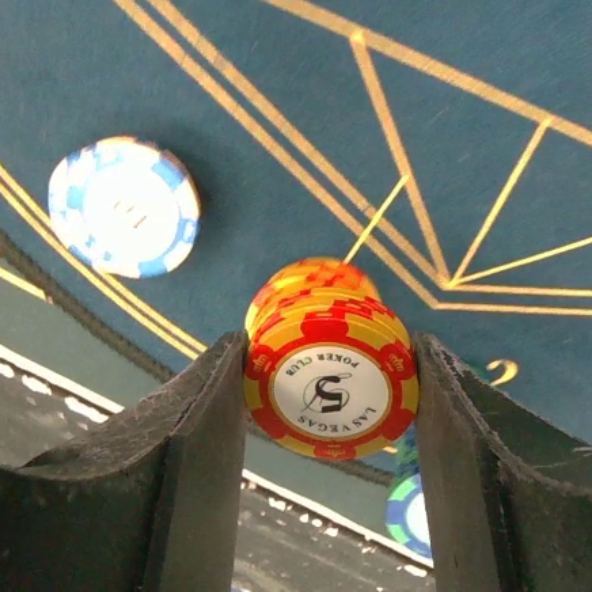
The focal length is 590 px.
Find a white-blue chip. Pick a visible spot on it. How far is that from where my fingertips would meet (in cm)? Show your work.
Where the fingertips would meet: at (330, 379), depth ≈ 14.8 cm
White-blue chip: at (121, 188), depth ≈ 17.0 cm
Forward = object depth − fingertip depth = 17.0 − 14.8 = 2.2 cm
Right of the fingertips ≈ -6.1 cm
Down from the fingertips ≈ -5.1 cm
Straight-line distance = √(forward² + right² + down²) = √(2.2² + (-6.1)² + (-5.1)²) = 8.2 cm
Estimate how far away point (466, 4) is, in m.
0.159
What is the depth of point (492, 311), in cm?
19.9
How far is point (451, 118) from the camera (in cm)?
17.3
